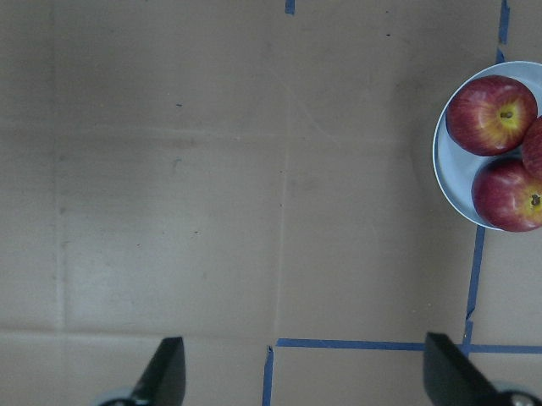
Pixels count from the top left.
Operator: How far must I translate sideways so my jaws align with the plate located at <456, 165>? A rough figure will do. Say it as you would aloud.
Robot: right nineteen centimetres
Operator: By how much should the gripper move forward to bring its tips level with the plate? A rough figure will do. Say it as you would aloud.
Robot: twenty-nine centimetres
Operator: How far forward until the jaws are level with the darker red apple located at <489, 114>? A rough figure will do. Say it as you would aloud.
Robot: twenty-two centimetres
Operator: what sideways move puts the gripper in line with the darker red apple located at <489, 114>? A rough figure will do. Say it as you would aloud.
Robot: right nineteen centimetres
